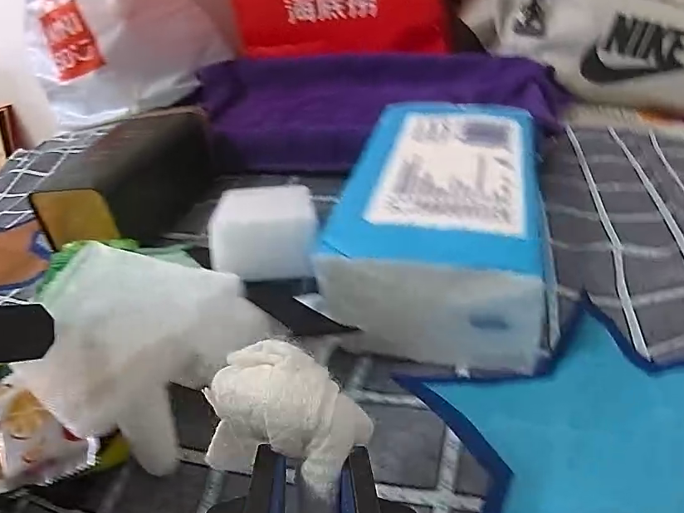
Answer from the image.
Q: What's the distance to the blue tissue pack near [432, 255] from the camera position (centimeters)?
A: From where the picture was taken, the blue tissue pack near [432, 255] is about 18.1 centimeters away.
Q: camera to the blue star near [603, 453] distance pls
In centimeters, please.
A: Measured from the camera, the blue star near [603, 453] is 16.4 centimeters away.
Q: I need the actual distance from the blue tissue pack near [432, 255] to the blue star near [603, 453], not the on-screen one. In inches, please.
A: The distance separating the blue tissue pack near [432, 255] and the blue star near [603, 453] is roughly 3.9 inches.
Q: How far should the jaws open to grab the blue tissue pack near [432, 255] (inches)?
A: The blue tissue pack near [432, 255] has a width of 3.5 inches.
